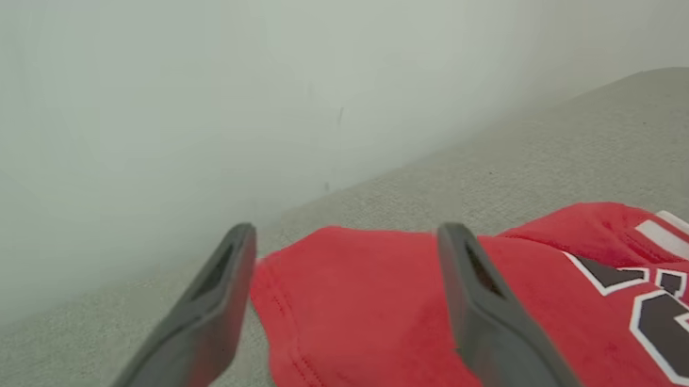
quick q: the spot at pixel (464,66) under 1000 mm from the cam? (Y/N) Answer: Y
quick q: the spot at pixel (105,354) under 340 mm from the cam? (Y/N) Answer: Y
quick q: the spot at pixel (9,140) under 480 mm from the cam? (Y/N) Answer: Y
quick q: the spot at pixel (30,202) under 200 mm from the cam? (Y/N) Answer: N
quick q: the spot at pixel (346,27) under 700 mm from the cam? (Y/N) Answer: Y
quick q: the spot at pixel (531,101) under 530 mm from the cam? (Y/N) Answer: N
